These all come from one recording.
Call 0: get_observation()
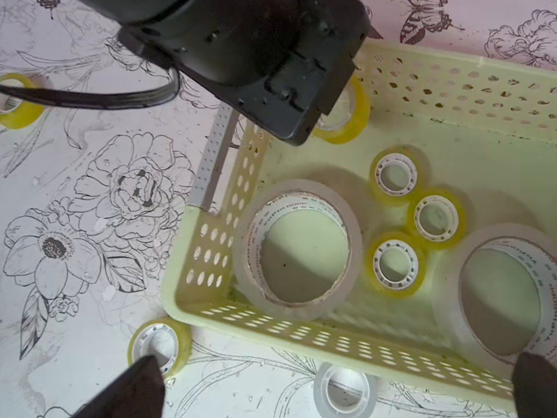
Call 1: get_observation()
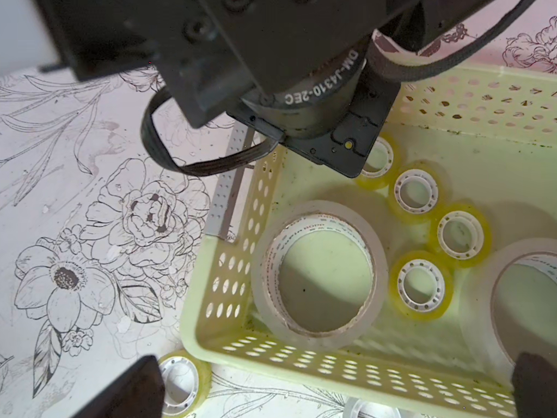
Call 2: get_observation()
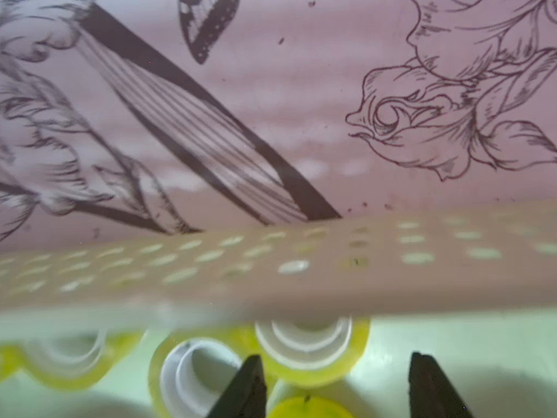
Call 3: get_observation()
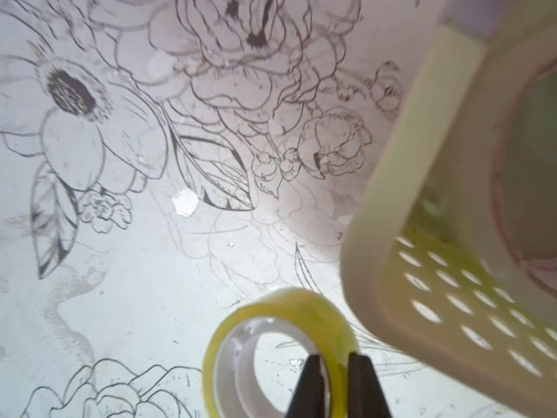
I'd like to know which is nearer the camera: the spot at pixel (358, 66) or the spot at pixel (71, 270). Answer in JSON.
{"estimate": "spot at pixel (358, 66)"}
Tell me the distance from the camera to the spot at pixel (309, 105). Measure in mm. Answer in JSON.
{"estimate_mm": 159}
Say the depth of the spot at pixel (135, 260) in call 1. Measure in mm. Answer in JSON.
{"estimate_mm": 347}
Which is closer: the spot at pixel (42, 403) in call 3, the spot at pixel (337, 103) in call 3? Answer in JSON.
{"estimate": "spot at pixel (337, 103) in call 3"}
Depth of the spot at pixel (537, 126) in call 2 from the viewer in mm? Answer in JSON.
{"estimate_mm": 116}
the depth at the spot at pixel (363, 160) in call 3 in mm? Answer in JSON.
{"estimate_mm": 160}
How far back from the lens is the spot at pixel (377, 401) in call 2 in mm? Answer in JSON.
{"estimate_mm": 153}
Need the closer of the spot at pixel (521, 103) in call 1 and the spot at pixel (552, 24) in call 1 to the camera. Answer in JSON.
{"estimate": "spot at pixel (521, 103) in call 1"}
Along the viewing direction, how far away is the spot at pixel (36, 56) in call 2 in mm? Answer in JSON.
{"estimate_mm": 165}
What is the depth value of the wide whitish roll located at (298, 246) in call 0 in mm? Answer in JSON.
{"estimate_mm": 323}
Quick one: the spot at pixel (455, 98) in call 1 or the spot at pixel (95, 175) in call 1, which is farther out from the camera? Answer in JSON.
{"estimate": "spot at pixel (95, 175) in call 1"}
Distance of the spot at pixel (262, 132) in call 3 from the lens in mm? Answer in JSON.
{"estimate_mm": 165}
